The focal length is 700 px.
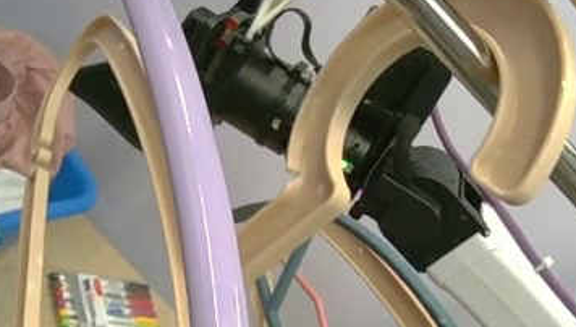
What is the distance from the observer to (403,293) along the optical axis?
11.94 inches

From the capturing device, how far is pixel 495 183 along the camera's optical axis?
5.77 inches

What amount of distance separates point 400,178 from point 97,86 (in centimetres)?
21.1

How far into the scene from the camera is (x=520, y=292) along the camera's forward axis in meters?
0.484

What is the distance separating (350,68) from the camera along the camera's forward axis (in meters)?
0.187

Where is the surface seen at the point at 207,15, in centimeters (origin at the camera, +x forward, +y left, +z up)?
(45.0, 5.1, 9.1)

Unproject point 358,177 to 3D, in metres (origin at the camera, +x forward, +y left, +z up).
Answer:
(0.475, -0.047, -0.010)

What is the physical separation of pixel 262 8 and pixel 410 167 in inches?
5.66

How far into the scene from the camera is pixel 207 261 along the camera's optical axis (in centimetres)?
11.4

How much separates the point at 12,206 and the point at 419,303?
468mm

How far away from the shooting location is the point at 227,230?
0.386 feet

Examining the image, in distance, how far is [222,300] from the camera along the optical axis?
111 millimetres

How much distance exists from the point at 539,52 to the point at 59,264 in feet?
2.452

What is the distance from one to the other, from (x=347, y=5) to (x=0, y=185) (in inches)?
16.07

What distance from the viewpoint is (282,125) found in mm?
488

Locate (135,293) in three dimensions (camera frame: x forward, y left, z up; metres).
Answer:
(0.861, 0.193, -0.164)

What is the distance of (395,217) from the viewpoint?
46.9 centimetres
